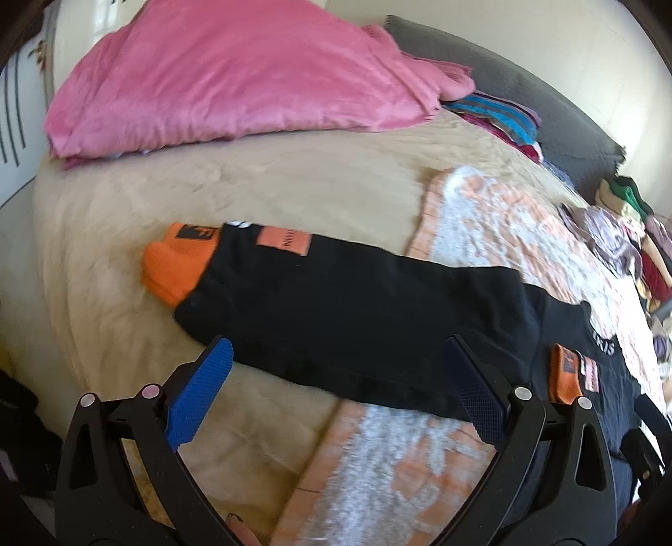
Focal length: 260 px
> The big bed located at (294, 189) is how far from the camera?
29.2 centimetres
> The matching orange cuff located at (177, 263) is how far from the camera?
16.2 centimetres
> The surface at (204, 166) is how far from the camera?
29.8 centimetres
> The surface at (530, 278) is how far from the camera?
27.8 centimetres
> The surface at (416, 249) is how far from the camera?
25.8 centimetres
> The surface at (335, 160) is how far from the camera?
36.9 centimetres
